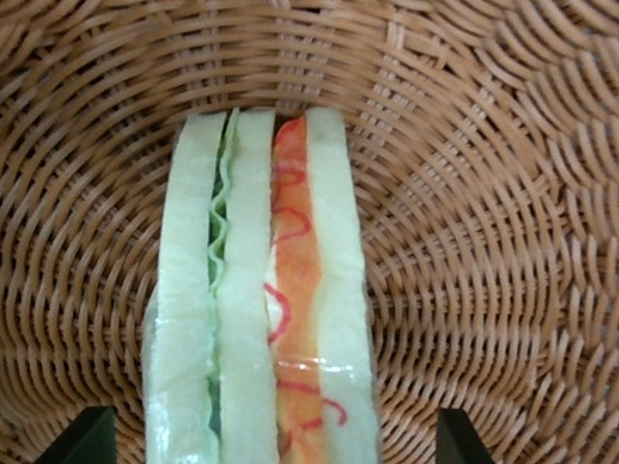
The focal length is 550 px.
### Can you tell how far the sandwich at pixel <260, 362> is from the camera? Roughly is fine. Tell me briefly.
The camera is 0.12 m from the sandwich at pixel <260, 362>.

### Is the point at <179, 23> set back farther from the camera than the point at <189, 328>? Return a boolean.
True

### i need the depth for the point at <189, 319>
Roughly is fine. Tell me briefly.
It's 0.13 m away.

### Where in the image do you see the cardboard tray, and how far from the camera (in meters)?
I can't see the cardboard tray here.

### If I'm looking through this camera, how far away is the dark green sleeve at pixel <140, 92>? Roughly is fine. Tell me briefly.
I don't see the dark green sleeve anywhere in the frame.

